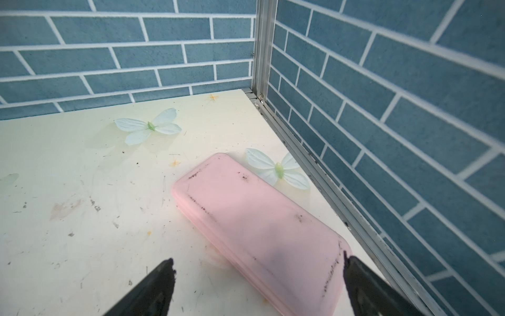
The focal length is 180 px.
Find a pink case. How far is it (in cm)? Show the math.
Location: (259, 227)
Opposite edges: (235, 267), (297, 204)
Span in the image = √((297 - 235)² + (267 - 204)²) = 88 px
True span ≈ 8.9 cm
Distance from the camera = focal length · true span / span in the image = 180 · 8.9 / 88 = 18.2 cm
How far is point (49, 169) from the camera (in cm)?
24.6
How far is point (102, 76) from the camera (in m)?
0.342
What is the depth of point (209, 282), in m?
0.174
